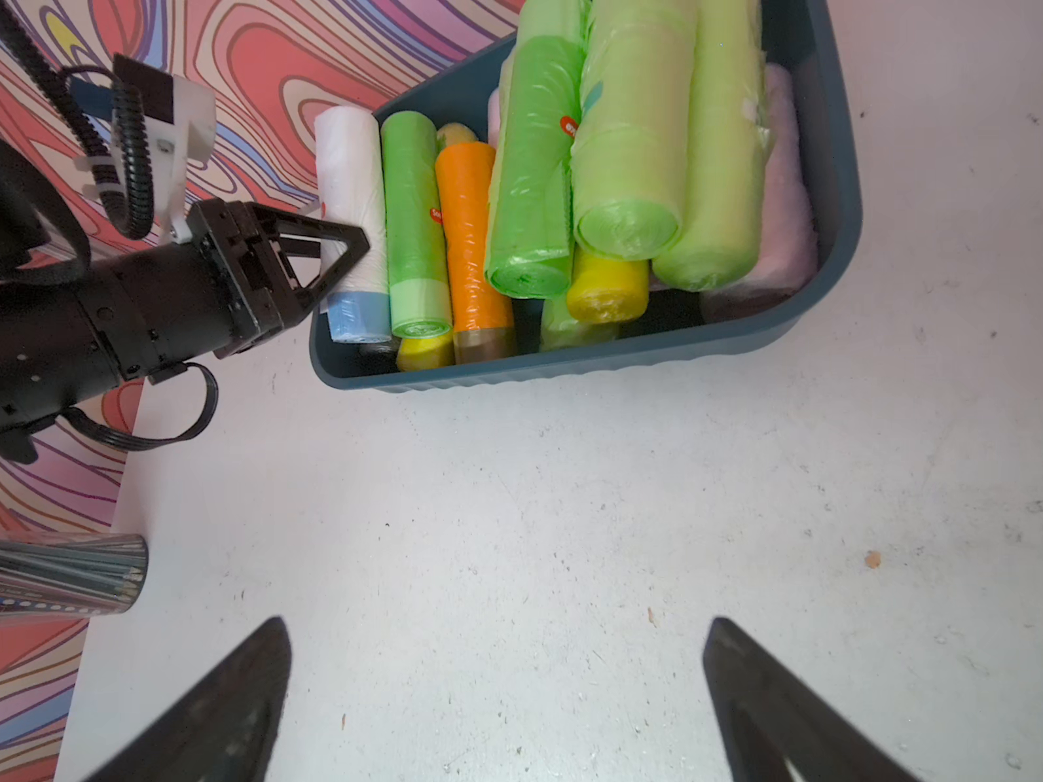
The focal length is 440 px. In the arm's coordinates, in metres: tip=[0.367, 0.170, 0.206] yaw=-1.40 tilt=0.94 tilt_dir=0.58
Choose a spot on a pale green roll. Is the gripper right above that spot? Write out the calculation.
Pale green roll: pixel (637, 72)
Where the gripper would land: (657, 602)
Offset right in the picture ≈ 0.040 m (measured in the arm's xy plane; from this camera angle, the point appears left of the landing spot)
Offset up in the picture ≈ 0.214 m
Picture right, in the arm's axes = (cos(yaw), sin(yaw)) = (cos(-1.40), sin(-1.40)) = (0.170, -0.985)
Picture up, in the arm's axes = (-sin(yaw), cos(yaw)) = (0.985, 0.170)
Move = offset right × picture right + offset up × picture up = 0.040 × (0.170, -0.985) + 0.214 × (0.985, 0.170) = (0.218, -0.003) m
New position = tip + move = (0.367, 0.170) + (0.218, -0.003) = (0.585, 0.167) m
Length of the move = √(0.218² + (-0.003)²) = 0.218 m
Lined up (within 0.02 m)? 0.218 ≥ 0.02, so no
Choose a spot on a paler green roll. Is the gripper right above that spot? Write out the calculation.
Paler green roll: pixel (410, 148)
Where the gripper would land: (657, 602)
Offset right in the picture ≈ -0.120 m
Offset up in the picture ≈ 0.281 m
Picture right, in the arm's axes = (cos(yaw), sin(yaw)) = (cos(-1.40), sin(-1.40)) = (0.170, -0.985)
Picture up, in the arm's axes = (-sin(yaw), cos(yaw)) = (0.985, 0.170)
Move = offset right × picture right + offset up × picture up = -0.120 × (0.170, -0.985) + 0.281 × (0.985, 0.170) = (0.256, 0.166) m
New position = tip + move = (0.367, 0.170) + (0.256, 0.166) = (0.623, 0.336) m
Length of the move = √(0.256² + 0.166²) = 0.305 m
Lined up (within 0.02 m)? 0.305 ≥ 0.02, so no
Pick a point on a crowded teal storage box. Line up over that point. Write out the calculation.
Crowded teal storage box: pixel (672, 334)
Where the gripper would land: (657, 602)
Offset right in the picture ≈ 0.034 m
Offset up in the picture ≈ 0.117 m
Picture right, in the arm's axes = (cos(yaw), sin(yaw)) = (cos(-1.40), sin(-1.40)) = (0.170, -0.985)
Picture up, in the arm's axes = (-sin(yaw), cos(yaw)) = (0.985, 0.170)
Move = offset right × picture right + offset up × picture up = 0.034 × (0.170, -0.985) + 0.117 × (0.985, 0.170) = (0.121, -0.014) m
New position = tip + move = (0.367, 0.170) + (0.121, -0.014) = (0.488, 0.156) m
Length of the move = √(0.121² + (-0.014)²) = 0.122 m
Lined up to begin with (within 0.02 m)? 0.122 ≥ 0.02, so no
